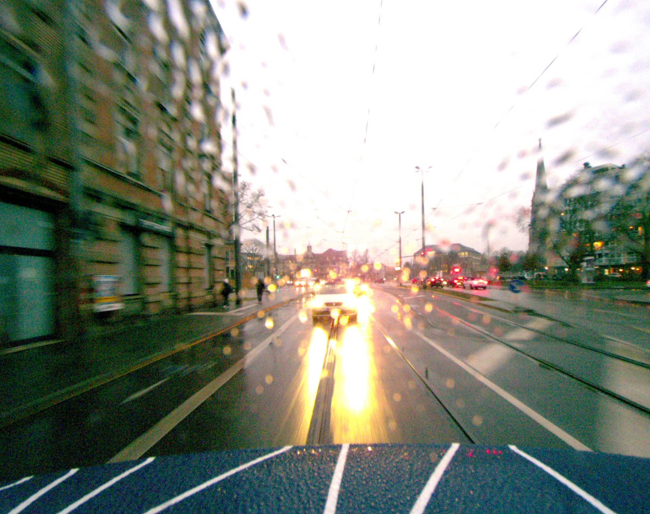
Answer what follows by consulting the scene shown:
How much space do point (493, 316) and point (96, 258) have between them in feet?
43.7

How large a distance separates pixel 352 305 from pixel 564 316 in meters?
8.13

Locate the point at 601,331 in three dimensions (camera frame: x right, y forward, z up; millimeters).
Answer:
(7811, 8464, -2089)

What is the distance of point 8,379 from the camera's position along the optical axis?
5.88m

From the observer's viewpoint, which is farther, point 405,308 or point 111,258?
point 405,308

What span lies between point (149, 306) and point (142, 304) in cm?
29

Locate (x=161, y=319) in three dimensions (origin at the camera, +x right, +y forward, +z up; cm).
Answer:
(-609, 1256, -238)

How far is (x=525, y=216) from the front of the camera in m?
68.0

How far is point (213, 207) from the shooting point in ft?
59.4

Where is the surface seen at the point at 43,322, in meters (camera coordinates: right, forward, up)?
(-6.80, 8.32, -1.63)

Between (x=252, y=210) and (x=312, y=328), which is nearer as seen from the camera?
(x=312, y=328)

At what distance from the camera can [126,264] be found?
1152cm

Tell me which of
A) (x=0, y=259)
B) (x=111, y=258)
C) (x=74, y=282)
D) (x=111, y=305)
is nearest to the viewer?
(x=0, y=259)

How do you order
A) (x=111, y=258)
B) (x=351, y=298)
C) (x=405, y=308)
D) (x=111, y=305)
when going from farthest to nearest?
(x=405, y=308)
(x=351, y=298)
(x=111, y=258)
(x=111, y=305)

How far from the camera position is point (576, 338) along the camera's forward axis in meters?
7.52

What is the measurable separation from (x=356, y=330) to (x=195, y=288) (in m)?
8.87

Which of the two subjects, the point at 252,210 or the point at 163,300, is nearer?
the point at 163,300

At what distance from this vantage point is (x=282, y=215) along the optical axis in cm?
6413

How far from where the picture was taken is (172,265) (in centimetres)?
1421

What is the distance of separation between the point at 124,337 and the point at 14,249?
10.8 feet

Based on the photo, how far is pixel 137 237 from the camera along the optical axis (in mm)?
12006

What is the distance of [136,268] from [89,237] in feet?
20.1

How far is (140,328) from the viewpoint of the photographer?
37.3 ft
